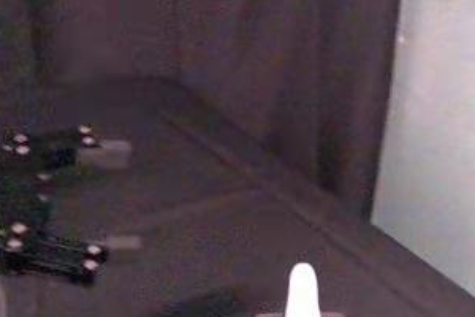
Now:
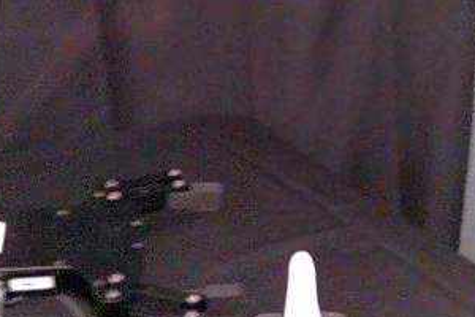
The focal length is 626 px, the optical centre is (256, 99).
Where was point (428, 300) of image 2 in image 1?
[326, 257]
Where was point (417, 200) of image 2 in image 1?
[334, 165]
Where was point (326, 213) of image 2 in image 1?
[240, 174]
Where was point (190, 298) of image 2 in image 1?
[91, 249]
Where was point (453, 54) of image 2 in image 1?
[375, 27]
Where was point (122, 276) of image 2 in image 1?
[26, 226]
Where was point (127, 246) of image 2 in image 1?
[32, 198]
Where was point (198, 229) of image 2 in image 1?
[114, 185]
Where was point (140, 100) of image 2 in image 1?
[65, 56]
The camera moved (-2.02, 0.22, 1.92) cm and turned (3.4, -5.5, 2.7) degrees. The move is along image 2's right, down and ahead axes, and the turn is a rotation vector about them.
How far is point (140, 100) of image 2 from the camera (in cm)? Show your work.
In image 1: (65, 56)
Lens distortion: small
Without the rotation = (65, 56) rotated by (-3.4, 5.5, -2.7) degrees = (128, 101)
Disparity in x = 128 - 140 = -12 px
Pixels from centre = 128 - 256 = -128 px
Depth = (focal length * move right - pixels from centre * move ahead) / disparity = (626 * (-2.02) - (-128) * 1.92) / (-12) = (-1264.52 - (-245.76)) / (-12) = -1018.76 / (-12) = 84.9 cm
